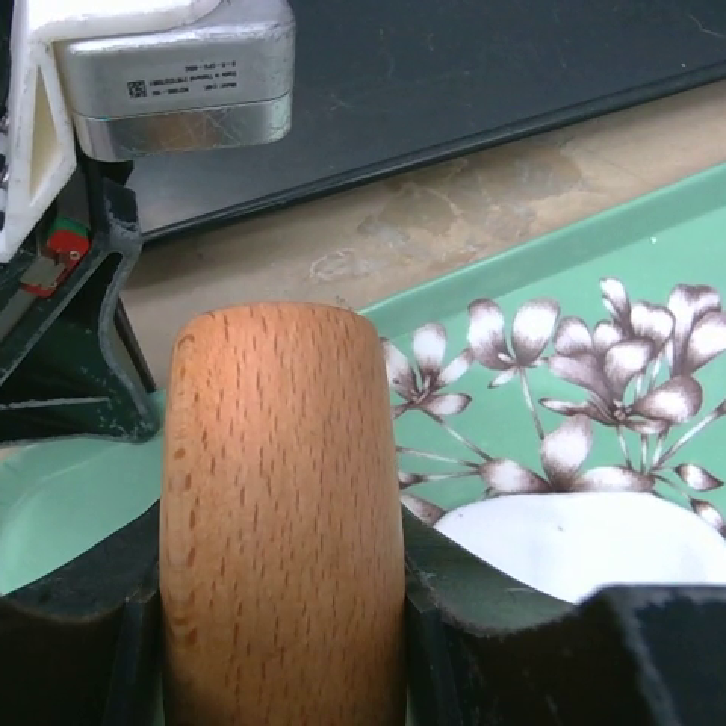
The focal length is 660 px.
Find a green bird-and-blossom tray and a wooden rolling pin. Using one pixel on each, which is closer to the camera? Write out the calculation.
Green bird-and-blossom tray: at (657, 412), depth ≈ 23.4 cm
Wooden rolling pin: at (283, 570), depth ≈ 8.2 cm
Compare the depths: 8.2 < 23.4
Answer: wooden rolling pin
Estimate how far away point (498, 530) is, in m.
0.229
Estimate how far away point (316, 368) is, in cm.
9.4
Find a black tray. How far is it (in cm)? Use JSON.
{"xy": [434, 79], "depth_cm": 28.0}
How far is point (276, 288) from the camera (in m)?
0.272
